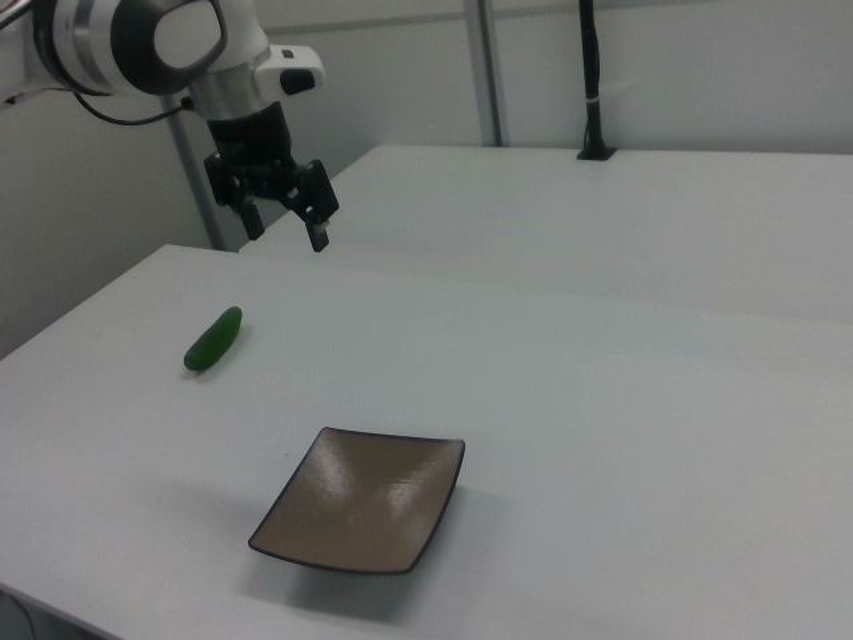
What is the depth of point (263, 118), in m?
0.790
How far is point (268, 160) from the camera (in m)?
0.810
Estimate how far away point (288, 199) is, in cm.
84.1
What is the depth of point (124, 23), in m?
0.635
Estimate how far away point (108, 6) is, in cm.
63.8
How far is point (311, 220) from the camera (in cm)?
85.0
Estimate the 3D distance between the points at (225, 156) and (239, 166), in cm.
1.7
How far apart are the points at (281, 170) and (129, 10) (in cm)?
22.7
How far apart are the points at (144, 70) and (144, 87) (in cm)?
1.7
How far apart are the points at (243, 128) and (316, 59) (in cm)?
9.8
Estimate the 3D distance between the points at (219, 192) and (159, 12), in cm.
27.2
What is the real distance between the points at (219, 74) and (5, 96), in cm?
17.9
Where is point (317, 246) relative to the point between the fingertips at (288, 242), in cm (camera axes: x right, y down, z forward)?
3.7, 0.8, -3.3
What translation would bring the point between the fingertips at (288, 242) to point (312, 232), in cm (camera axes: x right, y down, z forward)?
3.3, -0.6, -4.6
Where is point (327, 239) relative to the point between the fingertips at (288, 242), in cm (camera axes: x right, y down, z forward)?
4.7, 0.0, -3.2
